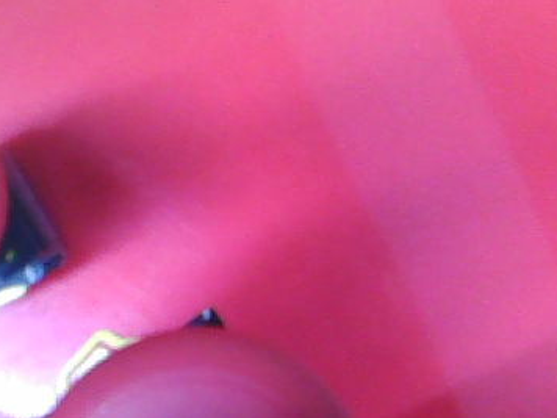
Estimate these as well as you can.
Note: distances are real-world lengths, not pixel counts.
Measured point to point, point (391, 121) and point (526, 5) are 0.052 m apart.
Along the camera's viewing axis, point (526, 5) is 0.234 m out.
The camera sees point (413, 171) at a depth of 0.220 m.
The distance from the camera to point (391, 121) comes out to 0.222 m.
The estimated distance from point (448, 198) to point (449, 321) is 0.034 m.
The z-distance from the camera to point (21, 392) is 0.192 m.
